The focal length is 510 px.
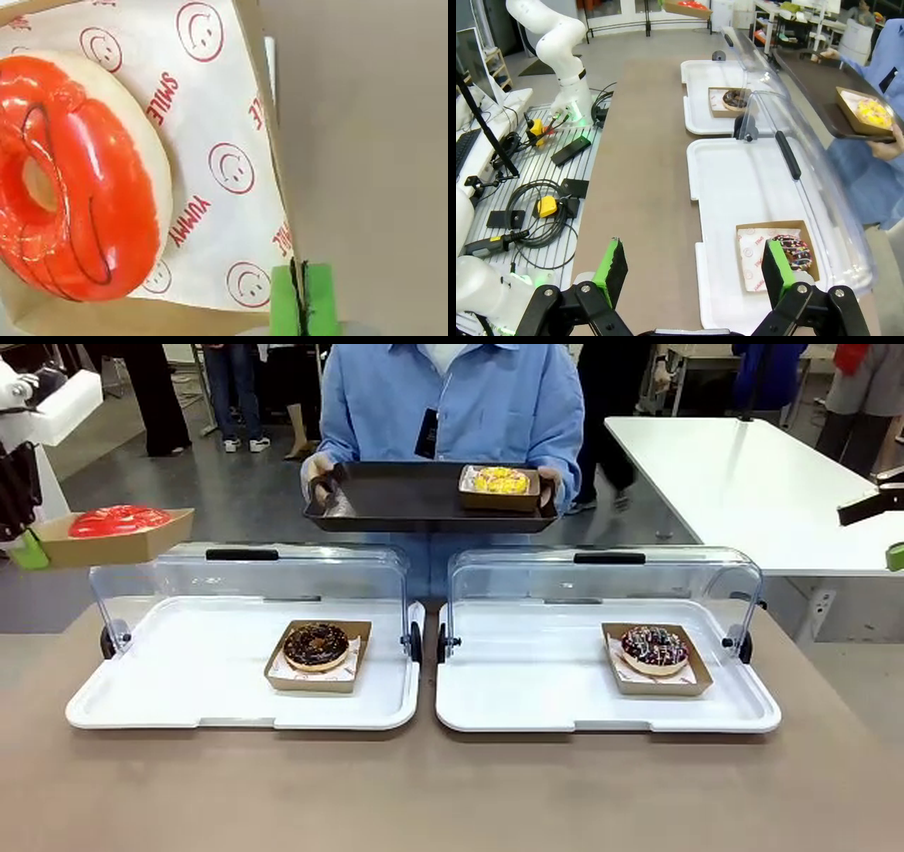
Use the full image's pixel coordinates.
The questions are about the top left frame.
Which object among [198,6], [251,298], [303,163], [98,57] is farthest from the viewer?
[303,163]

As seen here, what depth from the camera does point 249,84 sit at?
144mm

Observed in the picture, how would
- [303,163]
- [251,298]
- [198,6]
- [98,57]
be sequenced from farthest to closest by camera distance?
1. [303,163]
2. [251,298]
3. [98,57]
4. [198,6]

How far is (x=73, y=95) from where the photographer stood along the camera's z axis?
0.468ft

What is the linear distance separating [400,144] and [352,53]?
89mm

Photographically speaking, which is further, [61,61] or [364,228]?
[364,228]

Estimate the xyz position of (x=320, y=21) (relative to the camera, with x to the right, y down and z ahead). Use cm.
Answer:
(7.9, -12.0, 40.5)

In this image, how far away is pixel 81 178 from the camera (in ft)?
0.482

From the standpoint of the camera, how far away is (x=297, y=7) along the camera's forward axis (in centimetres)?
40.6

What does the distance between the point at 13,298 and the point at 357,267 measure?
33.9cm

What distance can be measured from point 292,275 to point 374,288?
0.368 m

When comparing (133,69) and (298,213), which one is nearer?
(133,69)

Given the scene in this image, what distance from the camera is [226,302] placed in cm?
19.0

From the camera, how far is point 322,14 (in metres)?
0.403

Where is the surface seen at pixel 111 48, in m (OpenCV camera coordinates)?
(-0.036, -0.038, 0.158)

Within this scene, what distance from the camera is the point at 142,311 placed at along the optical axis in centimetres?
21.0

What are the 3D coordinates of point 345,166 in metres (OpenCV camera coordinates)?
(0.106, -0.001, 0.441)

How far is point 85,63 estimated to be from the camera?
0.155 metres

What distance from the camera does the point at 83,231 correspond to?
0.506 ft

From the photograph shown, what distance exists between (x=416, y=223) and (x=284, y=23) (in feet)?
0.700

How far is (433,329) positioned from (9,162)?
1.481 feet

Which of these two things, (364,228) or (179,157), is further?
(364,228)

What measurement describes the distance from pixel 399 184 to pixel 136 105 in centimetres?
33.4
